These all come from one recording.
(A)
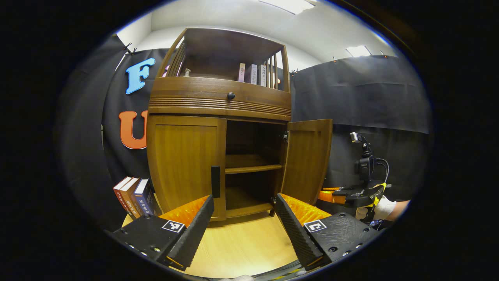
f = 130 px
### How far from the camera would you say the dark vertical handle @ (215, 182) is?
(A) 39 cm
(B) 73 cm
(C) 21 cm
A

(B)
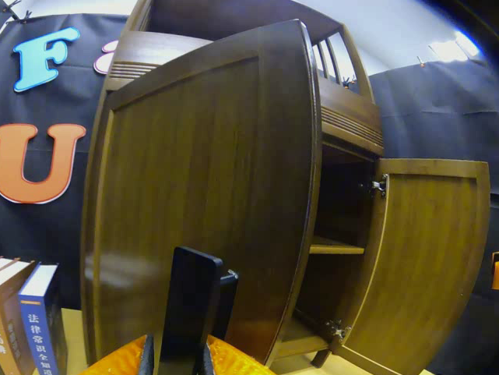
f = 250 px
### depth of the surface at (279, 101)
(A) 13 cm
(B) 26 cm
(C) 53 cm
A

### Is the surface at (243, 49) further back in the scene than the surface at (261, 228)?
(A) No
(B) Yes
B

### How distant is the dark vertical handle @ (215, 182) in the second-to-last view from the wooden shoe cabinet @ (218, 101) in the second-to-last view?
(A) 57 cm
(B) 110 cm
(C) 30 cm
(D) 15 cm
C

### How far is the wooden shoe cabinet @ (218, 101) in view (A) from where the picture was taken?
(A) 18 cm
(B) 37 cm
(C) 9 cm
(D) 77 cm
B

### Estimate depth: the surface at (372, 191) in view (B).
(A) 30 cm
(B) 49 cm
B

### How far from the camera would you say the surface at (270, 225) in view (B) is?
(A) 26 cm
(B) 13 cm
B

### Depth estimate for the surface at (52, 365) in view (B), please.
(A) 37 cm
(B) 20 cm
B

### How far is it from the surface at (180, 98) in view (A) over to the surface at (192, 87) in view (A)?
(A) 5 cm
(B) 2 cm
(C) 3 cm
A

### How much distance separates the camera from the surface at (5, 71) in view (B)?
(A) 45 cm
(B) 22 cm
A

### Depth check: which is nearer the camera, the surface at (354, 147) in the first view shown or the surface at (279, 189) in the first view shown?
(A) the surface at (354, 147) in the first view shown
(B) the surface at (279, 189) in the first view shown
B

